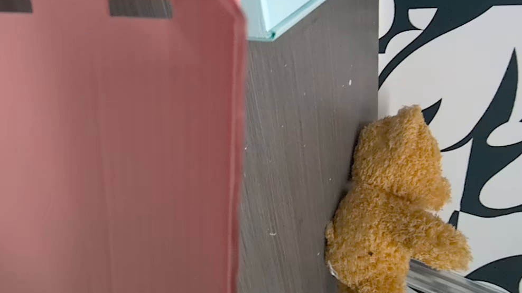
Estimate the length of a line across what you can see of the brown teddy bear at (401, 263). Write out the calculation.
True span ≈ 14.8 cm
Edges: (335, 275), (470, 252)
Apparent span = √((470 − 335)² + (275 − 252)²) = 137 px
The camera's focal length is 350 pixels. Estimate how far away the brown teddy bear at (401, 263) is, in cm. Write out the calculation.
Depth = focal length × true span ÷ apparent span = 350 × 14.8 ÷ 137 = 37.8 cm
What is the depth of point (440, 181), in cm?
43.6
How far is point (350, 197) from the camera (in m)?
0.47
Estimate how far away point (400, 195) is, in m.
0.43
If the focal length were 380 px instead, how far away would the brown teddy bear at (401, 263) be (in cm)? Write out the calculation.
Depth = focal length × true span ÷ apparent span = 380 × 14.8 ÷ 137 = 41.1 cm
